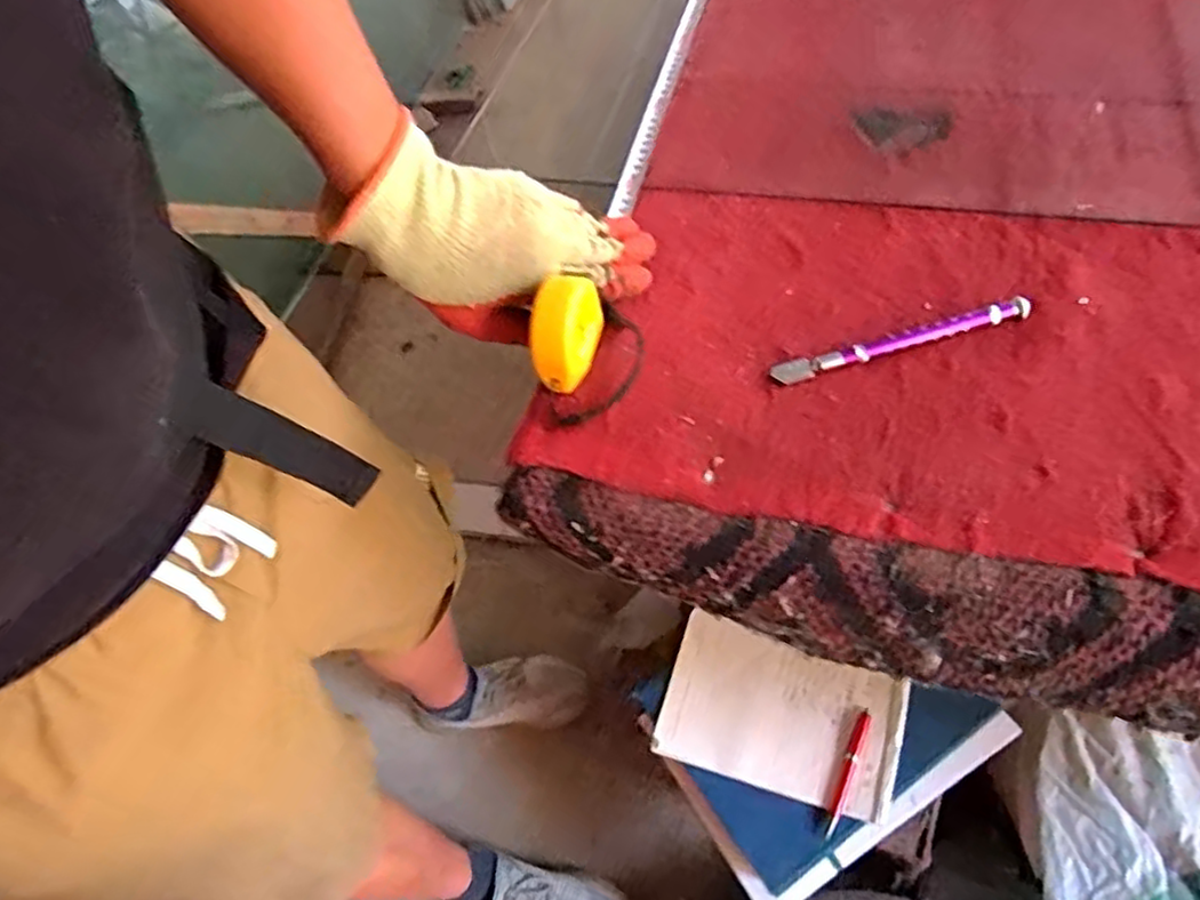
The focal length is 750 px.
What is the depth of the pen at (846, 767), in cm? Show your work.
Edge pixels: (866, 711), (826, 839)
Actual size parallel to the image plane ≈ 14.6 cm
Size in pixels = √((866 - 826)² + (839 - 711)²) = 134 px
Depth = focal length × actual size / size in pixels = 750 × 14.6 / 134 = 81.7 cm
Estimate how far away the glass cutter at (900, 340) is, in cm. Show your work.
Edge pixels: (769, 378), (1032, 304)
Actual size parallel to the image plane ≈ 17.5 cm
Size in pixels = √((1032 - 769)² + (378 - 304)²) = 273 px
Depth = focal length × actual size / size in pixels = 750 × 17.5 / 273 = 48.1 cm
